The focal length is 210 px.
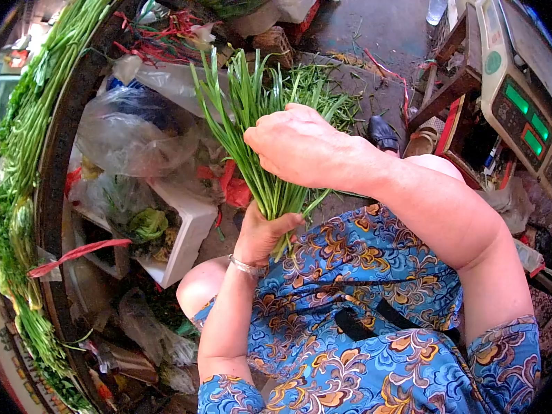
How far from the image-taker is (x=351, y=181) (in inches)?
6.88

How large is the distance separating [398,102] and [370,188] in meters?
0.625

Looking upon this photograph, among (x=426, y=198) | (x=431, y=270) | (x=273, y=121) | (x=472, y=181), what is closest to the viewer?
(x=426, y=198)

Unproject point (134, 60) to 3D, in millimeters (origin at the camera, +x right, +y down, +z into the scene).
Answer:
(-271, -282, 263)

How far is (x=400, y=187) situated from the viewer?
0.538 ft

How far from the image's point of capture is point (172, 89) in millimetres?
404

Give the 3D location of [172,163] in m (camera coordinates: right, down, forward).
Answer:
(-0.343, -0.143, 0.635)

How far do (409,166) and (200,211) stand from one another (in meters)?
0.665

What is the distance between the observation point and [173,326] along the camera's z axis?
37.00 inches

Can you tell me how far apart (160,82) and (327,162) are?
1.457 ft

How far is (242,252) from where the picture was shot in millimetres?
290

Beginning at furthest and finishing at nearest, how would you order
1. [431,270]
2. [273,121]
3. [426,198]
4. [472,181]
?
[472,181], [431,270], [273,121], [426,198]

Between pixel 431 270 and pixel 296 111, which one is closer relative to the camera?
pixel 296 111

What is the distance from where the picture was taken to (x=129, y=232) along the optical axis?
661mm

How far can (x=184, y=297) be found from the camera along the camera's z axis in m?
0.351

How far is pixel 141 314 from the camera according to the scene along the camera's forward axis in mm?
893

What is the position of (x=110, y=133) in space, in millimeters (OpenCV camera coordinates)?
(-520, -231, 486)

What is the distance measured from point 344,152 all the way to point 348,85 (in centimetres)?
61.0

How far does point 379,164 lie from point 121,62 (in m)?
0.458

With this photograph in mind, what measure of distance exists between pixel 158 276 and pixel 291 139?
0.840m

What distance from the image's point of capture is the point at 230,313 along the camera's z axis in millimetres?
289

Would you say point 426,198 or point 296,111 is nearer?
point 426,198

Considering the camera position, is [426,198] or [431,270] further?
[431,270]
